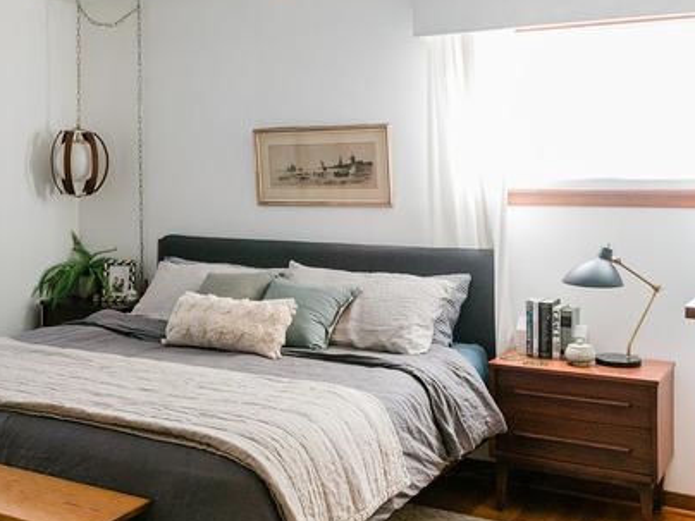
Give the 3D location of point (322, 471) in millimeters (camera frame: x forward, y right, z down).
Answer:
(2944, -76, 646)

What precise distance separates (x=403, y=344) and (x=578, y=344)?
2.46 feet

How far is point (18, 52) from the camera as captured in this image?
17.8 ft

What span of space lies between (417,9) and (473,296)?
136 cm

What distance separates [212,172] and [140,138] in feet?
1.82

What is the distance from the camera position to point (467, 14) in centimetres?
451

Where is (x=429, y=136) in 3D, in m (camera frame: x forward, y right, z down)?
(4.82, 0.38, -0.59)

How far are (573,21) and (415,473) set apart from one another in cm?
205

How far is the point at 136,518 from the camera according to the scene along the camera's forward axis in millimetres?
2775

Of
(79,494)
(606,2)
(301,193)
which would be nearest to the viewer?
(79,494)

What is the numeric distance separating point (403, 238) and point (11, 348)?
79.5 inches

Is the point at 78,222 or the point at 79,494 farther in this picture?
the point at 78,222

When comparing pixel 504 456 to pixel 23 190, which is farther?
pixel 23 190

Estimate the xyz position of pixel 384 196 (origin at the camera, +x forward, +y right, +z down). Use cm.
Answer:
(499, 18, -32)

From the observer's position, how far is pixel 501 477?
170 inches

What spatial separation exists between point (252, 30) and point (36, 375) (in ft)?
8.25

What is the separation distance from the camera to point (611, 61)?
14.8 feet

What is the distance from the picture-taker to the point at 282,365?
3.95m

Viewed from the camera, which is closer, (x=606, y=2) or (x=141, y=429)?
(x=141, y=429)

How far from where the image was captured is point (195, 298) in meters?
4.37

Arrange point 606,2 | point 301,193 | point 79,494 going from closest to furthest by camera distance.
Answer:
point 79,494
point 606,2
point 301,193

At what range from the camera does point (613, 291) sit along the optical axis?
178 inches

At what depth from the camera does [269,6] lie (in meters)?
5.25
